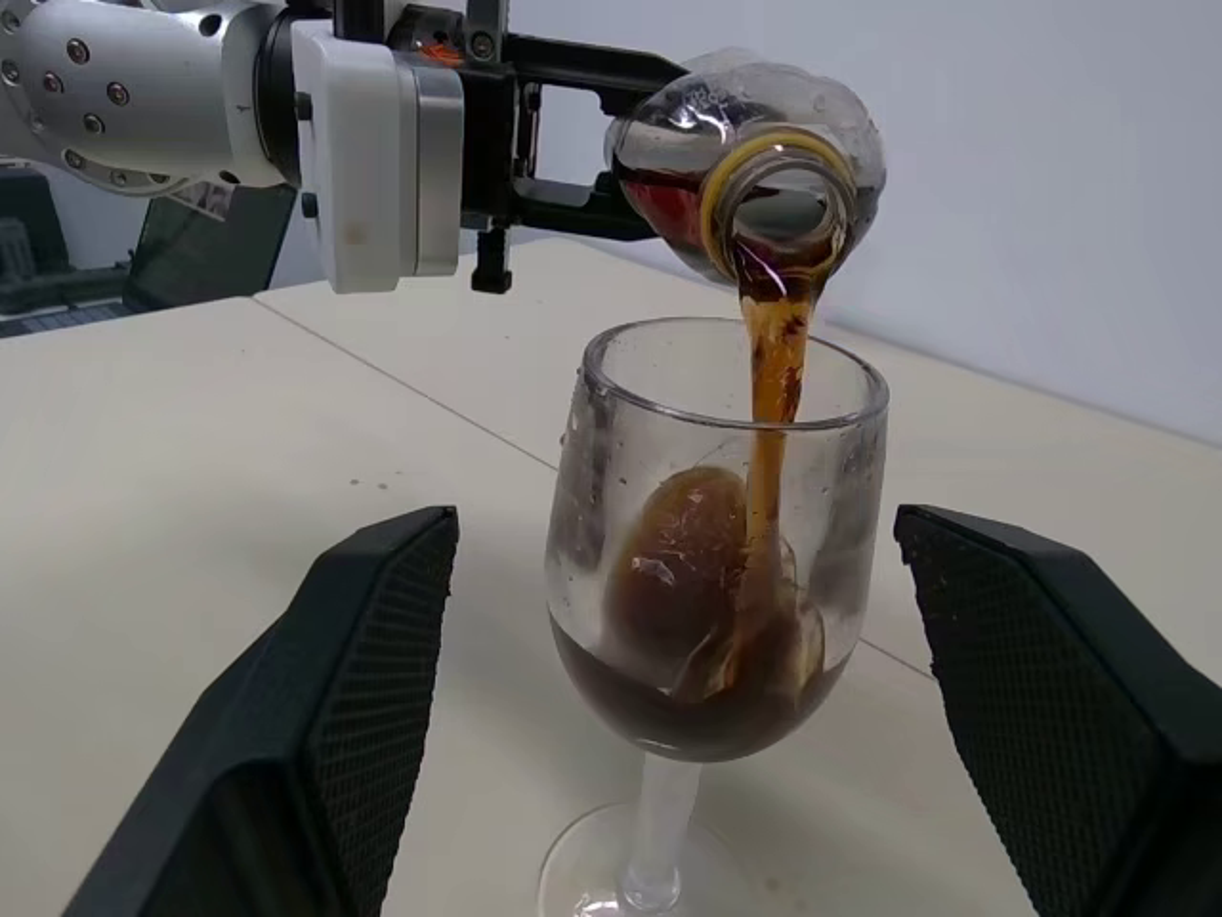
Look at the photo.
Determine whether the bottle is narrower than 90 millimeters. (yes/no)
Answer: yes
